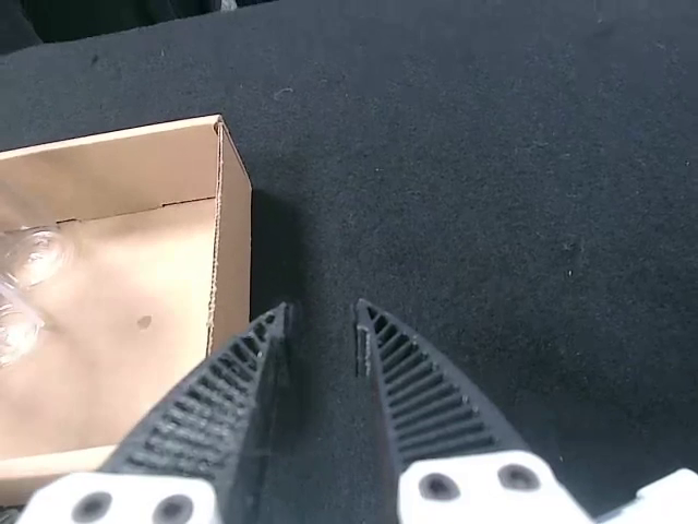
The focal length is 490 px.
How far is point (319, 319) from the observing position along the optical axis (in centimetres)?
25.4

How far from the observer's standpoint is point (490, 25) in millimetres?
352

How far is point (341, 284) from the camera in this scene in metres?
0.263

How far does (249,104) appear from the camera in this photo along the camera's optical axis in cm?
35.2

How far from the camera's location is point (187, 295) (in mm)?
267

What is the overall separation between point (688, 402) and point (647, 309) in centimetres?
4.4

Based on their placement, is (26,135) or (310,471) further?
(26,135)

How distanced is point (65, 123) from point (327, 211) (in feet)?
0.743

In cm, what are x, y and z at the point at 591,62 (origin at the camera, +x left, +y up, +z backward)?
(-16.1, 12.5, -32.2)

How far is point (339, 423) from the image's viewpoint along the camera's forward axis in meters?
0.226

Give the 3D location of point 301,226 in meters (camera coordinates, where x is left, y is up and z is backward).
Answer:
(0.024, 0.017, -0.287)

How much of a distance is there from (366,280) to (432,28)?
0.209 meters

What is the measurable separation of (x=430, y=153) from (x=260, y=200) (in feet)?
0.353

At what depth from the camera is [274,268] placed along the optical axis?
0.275m

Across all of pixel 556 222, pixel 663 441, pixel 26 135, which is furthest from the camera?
pixel 26 135

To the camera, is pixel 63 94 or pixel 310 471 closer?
pixel 310 471

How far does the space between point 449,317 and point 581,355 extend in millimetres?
60

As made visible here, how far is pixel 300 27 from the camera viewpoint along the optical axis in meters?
0.386

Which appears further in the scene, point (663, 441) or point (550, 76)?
point (550, 76)

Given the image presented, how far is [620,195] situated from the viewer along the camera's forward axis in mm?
266

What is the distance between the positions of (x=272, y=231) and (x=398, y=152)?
3.63 inches

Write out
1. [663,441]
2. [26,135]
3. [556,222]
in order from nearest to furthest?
[663,441], [556,222], [26,135]

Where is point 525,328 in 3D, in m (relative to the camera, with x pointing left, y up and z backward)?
(-0.087, -0.034, -0.236)
